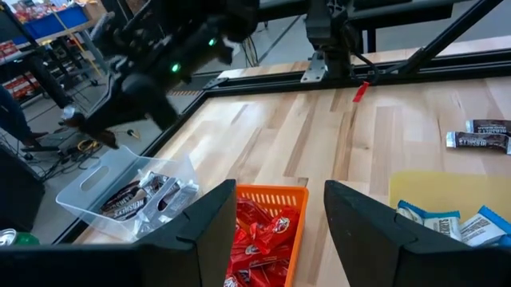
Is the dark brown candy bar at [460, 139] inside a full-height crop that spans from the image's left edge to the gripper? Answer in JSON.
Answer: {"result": "no"}
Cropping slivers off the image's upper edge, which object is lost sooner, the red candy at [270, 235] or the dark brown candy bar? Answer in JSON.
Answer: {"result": "the dark brown candy bar"}
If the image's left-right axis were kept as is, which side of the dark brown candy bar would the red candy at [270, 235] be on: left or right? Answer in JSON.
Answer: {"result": "left"}
